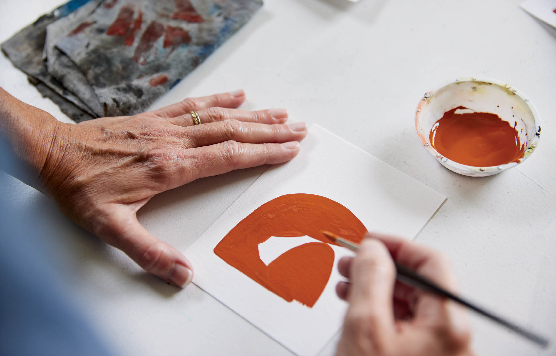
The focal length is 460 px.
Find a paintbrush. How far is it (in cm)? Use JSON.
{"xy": [444, 293], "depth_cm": 24.6}
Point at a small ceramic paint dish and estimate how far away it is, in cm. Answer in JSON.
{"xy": [479, 103], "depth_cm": 38.2}
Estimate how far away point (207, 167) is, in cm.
37.1
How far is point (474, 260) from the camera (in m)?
0.34
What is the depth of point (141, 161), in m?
0.36
